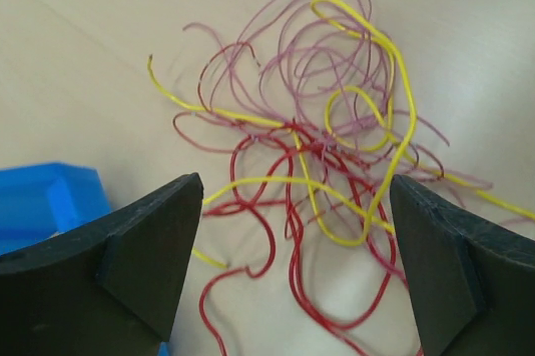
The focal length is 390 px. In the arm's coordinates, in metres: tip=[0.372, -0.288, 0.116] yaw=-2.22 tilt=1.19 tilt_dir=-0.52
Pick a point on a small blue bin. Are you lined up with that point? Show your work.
Small blue bin: pixel (41, 201)
Going straight down, the gripper lands at: (345, 206)
Error right in the picture ≈ -0.184 m
Error up in the picture ≈ 0.005 m
Picture right, in the arm's axes = (cos(yaw), sin(yaw)) = (cos(-2.22), sin(-2.22)) = (-0.605, -0.797)
Picture up, in the arm's axes = (-sin(yaw), cos(yaw)) = (0.797, -0.605)
Move = error right · picture right + error up · picture up = -0.184 · (-0.605, -0.797) + 0.005 · (0.797, -0.605) = (0.115, 0.144) m
Target = tip + move = (0.372, -0.288) + (0.115, 0.144) = (0.487, -0.144) m
Length of the move = √(0.115² + 0.144²) = 0.184 m
Lined up (within 0.02 m)? 0.184 ≥ 0.02, so no
